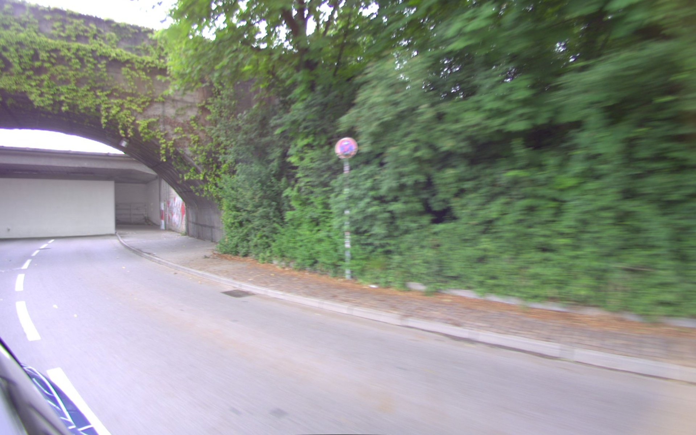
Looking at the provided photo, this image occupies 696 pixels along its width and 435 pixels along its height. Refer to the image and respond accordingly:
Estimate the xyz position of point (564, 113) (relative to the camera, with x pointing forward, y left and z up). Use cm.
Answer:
(538, -331, 149)

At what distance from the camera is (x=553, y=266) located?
5.12 metres

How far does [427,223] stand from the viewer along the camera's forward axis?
666 cm

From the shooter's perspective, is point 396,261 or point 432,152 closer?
point 432,152

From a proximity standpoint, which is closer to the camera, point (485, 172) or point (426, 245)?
point (485, 172)

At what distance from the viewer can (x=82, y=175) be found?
95.7 ft

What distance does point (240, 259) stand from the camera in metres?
11.6

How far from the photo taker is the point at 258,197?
10.6 meters

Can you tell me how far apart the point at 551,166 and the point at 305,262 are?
5.79 m

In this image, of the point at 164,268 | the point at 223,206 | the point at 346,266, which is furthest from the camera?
the point at 223,206

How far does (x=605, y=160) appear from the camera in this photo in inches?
192

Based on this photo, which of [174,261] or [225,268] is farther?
[174,261]

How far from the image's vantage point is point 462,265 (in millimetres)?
5918

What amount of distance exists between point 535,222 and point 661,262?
1503 mm

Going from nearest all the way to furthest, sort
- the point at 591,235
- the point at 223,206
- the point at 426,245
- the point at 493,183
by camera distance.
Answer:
1. the point at 591,235
2. the point at 493,183
3. the point at 426,245
4. the point at 223,206

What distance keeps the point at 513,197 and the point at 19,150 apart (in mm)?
30051

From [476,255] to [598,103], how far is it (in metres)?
2.55

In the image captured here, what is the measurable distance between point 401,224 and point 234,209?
23.6 ft

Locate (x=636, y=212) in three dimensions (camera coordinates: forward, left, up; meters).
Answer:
(4.66, -3.78, 0.05)

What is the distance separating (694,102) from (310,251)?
704 centimetres

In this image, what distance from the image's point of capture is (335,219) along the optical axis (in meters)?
8.10

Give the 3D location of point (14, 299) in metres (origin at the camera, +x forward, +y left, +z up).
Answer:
(7.09, 6.44, -1.60)

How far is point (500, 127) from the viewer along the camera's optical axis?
5105 mm
